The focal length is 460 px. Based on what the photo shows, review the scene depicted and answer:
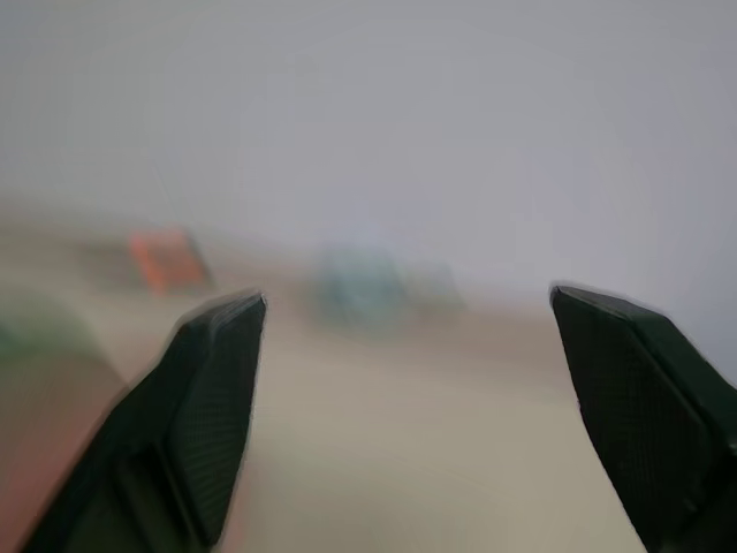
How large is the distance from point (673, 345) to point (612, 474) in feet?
0.082

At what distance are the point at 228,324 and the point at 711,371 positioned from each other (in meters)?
0.073

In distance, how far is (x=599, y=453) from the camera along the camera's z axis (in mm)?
80

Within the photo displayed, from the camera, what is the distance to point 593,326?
0.082 meters

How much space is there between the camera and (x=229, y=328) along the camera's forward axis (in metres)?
0.079

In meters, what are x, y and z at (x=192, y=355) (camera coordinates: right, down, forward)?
(-0.025, 0.012, 0.068)

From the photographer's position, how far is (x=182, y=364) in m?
0.066

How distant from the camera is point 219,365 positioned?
72 mm

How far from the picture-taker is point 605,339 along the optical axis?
78mm

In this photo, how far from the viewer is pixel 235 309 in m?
0.086

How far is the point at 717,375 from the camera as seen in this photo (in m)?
0.062

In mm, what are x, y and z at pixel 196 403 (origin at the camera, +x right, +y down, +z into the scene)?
(-23, 18, 64)

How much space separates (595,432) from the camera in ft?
0.266

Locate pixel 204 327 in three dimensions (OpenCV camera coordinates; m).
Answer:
(-0.026, 0.008, 0.074)

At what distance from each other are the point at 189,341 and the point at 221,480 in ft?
0.077
